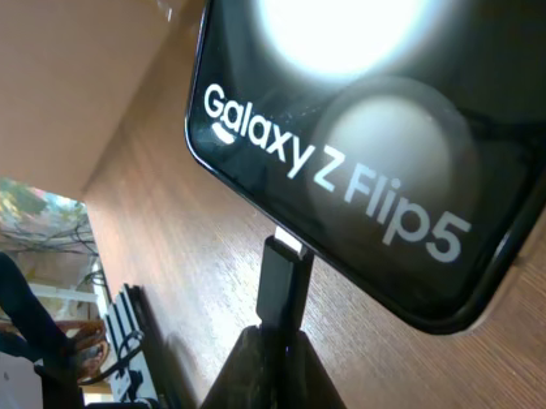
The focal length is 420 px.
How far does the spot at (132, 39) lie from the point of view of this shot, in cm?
74.3 cm
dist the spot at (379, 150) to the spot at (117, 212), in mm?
673 mm
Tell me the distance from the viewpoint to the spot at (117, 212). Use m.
0.686 m
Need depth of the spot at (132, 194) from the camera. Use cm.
66.7 cm
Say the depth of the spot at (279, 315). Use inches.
3.5 in
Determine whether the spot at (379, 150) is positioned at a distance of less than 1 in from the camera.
no
